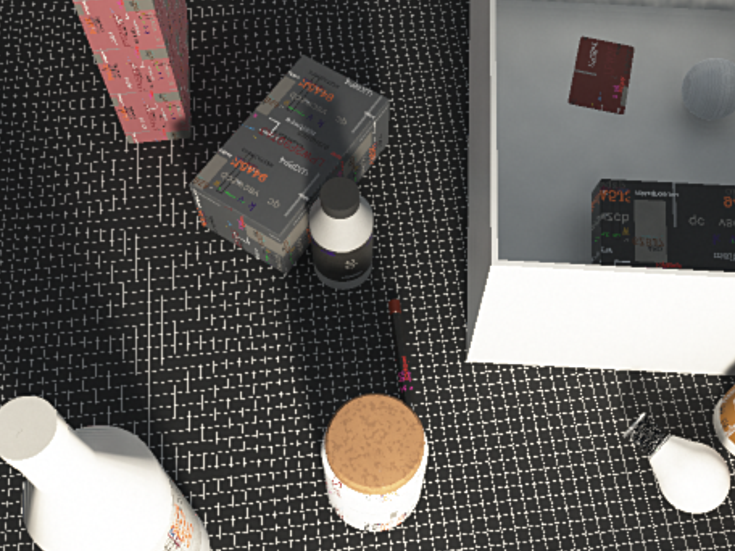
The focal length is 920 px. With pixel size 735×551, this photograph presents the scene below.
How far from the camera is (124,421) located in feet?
2.40

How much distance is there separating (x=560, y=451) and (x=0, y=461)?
16.97 inches

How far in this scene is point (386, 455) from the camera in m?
0.60

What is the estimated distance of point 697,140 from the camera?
0.85 meters

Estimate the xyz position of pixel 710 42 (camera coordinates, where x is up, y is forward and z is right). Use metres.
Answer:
(0.232, 0.904, 0.341)

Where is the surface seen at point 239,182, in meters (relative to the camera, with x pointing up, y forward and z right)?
(0.076, 0.753, -0.104)

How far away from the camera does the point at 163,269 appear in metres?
0.79

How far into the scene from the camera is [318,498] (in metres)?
0.70

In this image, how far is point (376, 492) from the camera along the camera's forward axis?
594 millimetres

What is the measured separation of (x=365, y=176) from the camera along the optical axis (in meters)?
0.83

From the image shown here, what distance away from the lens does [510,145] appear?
847 millimetres

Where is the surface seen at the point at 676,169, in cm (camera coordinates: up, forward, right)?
(9.7, 83.5, 28.2)

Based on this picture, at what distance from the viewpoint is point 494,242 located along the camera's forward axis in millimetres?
610
